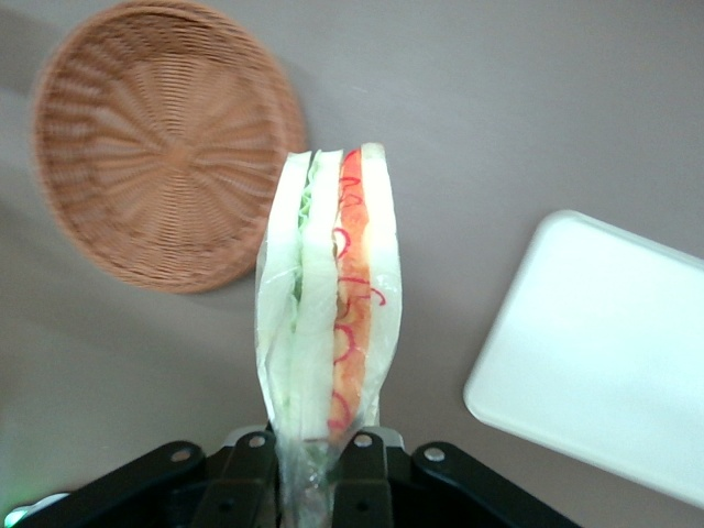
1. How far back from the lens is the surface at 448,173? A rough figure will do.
Estimated at 47 cm.
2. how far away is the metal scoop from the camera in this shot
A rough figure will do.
I can't see the metal scoop here.
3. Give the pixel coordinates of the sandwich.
330,319
